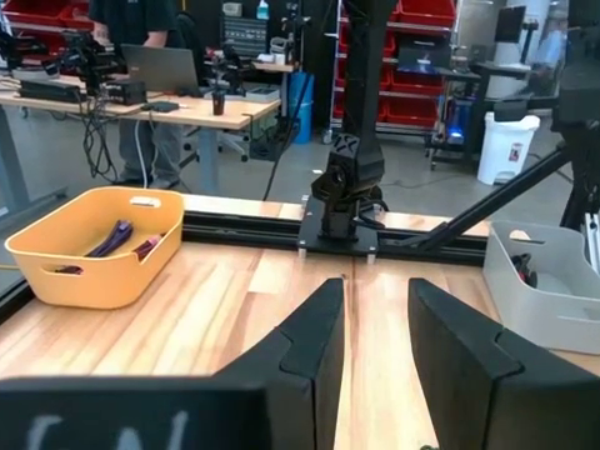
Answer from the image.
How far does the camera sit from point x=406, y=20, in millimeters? 3674 mm.
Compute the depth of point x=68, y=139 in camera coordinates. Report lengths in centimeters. 382.6 cm.
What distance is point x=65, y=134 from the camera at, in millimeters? 3938 mm.
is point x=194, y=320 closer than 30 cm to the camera No.
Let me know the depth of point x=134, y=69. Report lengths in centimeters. 212.4 cm.
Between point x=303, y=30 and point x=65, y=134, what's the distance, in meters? 2.463 m.
